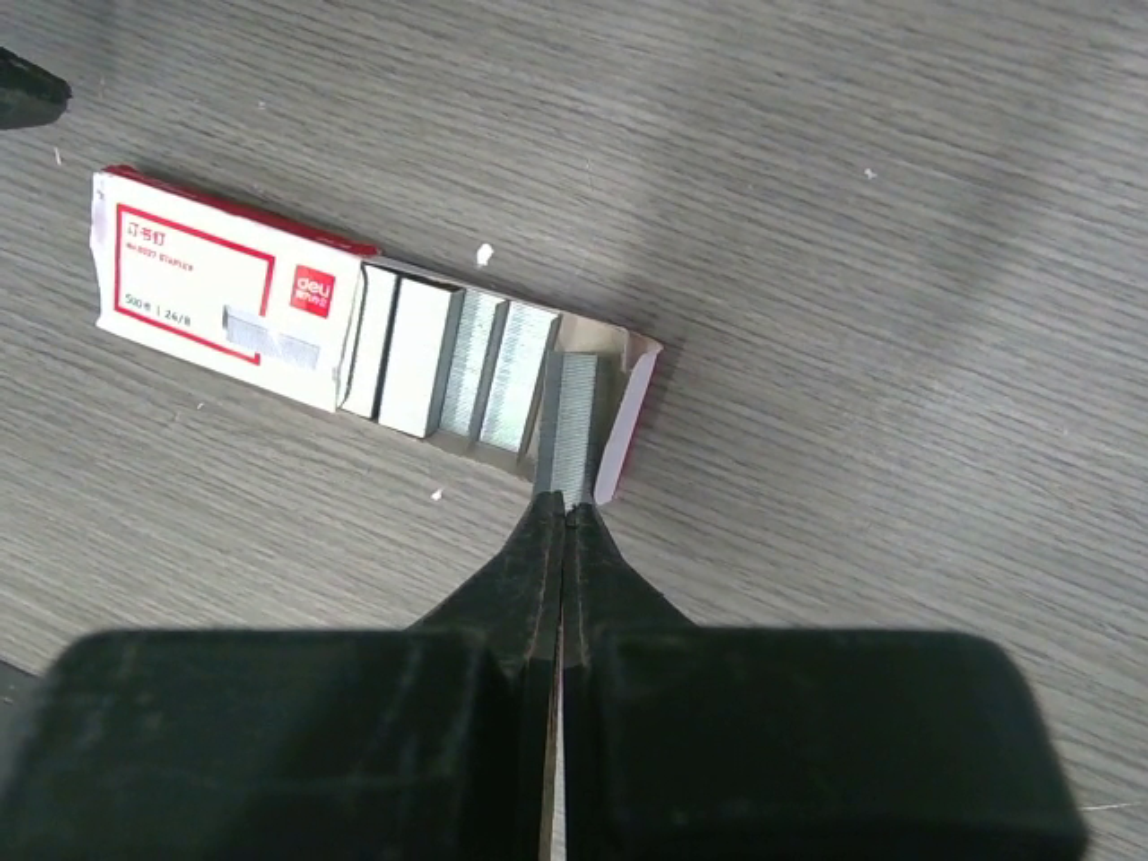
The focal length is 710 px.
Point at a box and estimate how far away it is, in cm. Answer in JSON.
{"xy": [284, 305], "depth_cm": 16.0}
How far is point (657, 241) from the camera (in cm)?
15.0
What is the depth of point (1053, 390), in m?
0.141
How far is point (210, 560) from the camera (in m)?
0.204
